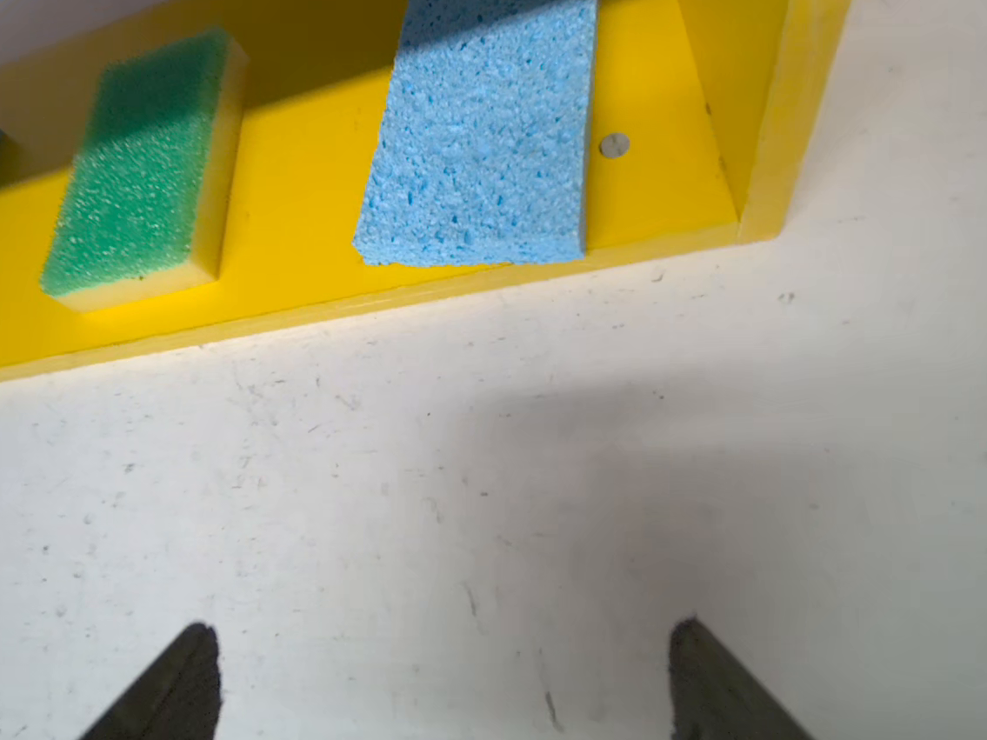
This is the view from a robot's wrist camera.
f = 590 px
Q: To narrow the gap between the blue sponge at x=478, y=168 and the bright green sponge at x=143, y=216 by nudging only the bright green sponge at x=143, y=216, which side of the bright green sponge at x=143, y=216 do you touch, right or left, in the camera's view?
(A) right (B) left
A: (B)
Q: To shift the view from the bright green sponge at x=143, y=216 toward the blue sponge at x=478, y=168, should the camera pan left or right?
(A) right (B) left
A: (A)
